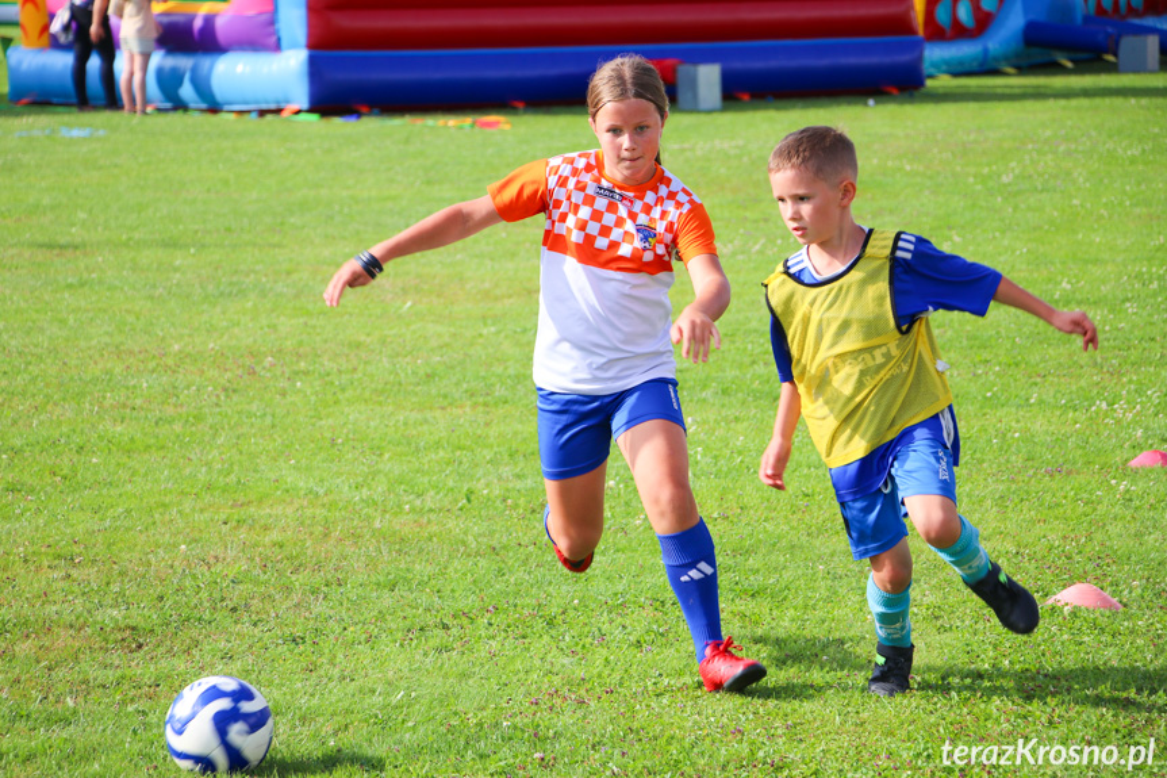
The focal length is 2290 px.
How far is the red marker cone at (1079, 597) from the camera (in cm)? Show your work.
Endpoints: (1048, 599), (1122, 606)
Real span ≈ 29.5 cm
Apparent span = √((1122 - 1048)² + (606 - 599)²) = 74 px
Depth = focal length · real span / apparent span = 2290 · 29.5 / 74 = 912.9 cm
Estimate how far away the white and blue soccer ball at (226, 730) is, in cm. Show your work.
Endpoints: (164, 726), (273, 726)
Real span ≈ 33.4 cm
Apparent span = 273 - 164 = 109 px
Depth = focal length · real span / apparent span = 2290 · 33.4 / 109 = 701.7 cm
